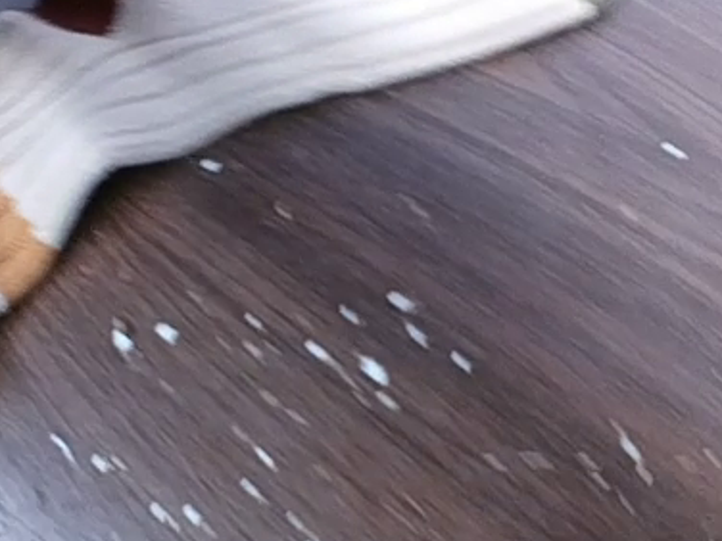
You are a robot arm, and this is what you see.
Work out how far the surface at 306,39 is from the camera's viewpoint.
Around 15.7 centimeters

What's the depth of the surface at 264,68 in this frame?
Around 15.4 centimeters

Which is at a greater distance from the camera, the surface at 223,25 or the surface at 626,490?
The surface at 223,25

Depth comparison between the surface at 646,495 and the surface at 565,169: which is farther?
The surface at 565,169

